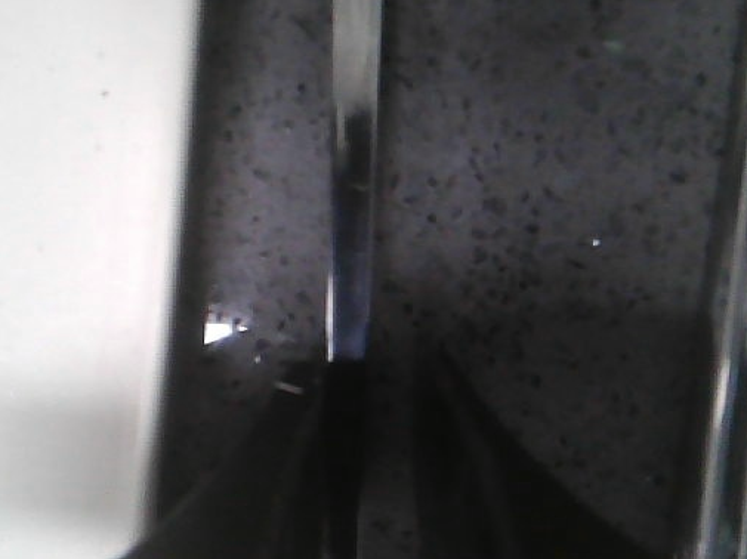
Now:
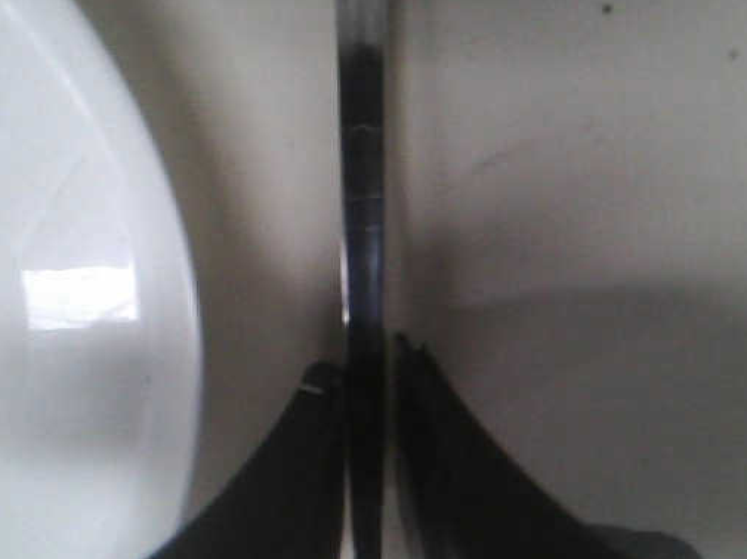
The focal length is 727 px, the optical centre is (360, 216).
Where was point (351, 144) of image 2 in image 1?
moved
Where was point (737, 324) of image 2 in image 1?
out of view
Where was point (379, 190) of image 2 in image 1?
moved
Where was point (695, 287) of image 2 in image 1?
out of view
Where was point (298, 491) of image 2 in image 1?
on the gripper
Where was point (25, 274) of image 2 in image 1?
out of view
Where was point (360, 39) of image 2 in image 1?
moved
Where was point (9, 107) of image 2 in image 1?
out of view
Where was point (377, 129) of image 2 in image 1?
moved
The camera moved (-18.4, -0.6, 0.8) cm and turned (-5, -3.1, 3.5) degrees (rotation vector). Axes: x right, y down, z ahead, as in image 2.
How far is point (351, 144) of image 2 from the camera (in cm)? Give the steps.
Match in image 1: it moved, so can't triangulate
Depth ~ 11.5 cm
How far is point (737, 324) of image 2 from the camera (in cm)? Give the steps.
Match in image 1: out of view, so can't triangulate
Depth ~ 12.3 cm
